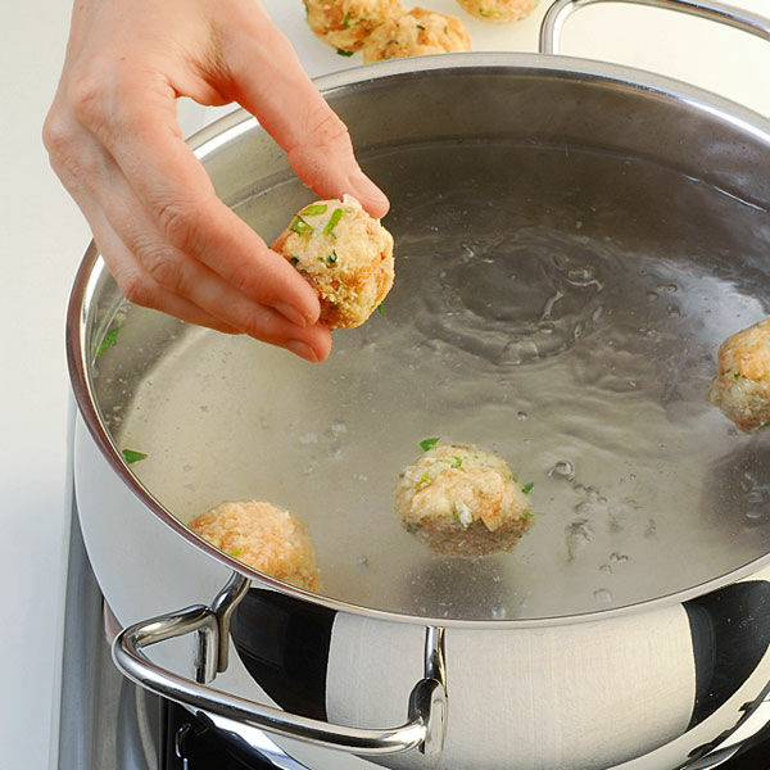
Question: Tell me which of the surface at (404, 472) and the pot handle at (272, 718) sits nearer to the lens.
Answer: The closer one is the pot handle at (272, 718).

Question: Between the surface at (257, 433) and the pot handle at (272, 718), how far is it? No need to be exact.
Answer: Estimated: 20 centimetres.

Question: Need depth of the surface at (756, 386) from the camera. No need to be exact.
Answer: That's 65 centimetres.

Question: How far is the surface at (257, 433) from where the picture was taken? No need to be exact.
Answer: 65 centimetres from the camera.

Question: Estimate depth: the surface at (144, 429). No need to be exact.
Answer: Close to 65 centimetres.

